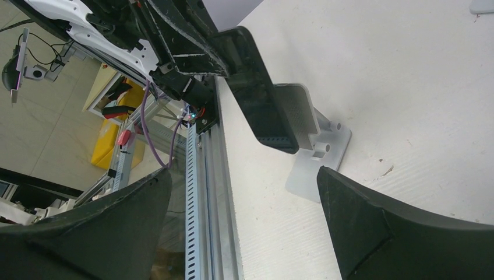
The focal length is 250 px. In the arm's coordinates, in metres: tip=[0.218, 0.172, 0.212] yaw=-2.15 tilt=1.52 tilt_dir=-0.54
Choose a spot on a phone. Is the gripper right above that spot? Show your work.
Phone: at (249, 81)
Where the gripper would land: (364, 241)
Gap right in the picture ≈ -0.020 m
Gap up in the picture ≈ 0.121 m
Picture right, in the arm's axes = (cos(yaw), sin(yaw)) = (cos(-2.15), sin(-2.15)) = (-0.547, -0.837)
Picture up, in the arm's axes = (-sin(yaw), cos(yaw)) = (0.837, -0.547)
Move = gap right × picture right + gap up × picture up = -0.020 × (-0.547, -0.837) + 0.121 × (0.837, -0.547) = (0.112, -0.049) m
Target = tip + move = (0.218, 0.172) + (0.112, -0.049) = (0.330, 0.123) m
Length of the move = √(0.112² + (-0.049)²) = 0.122 m
Lined up (within 0.02 m)? 0.122 ≥ 0.02, so no
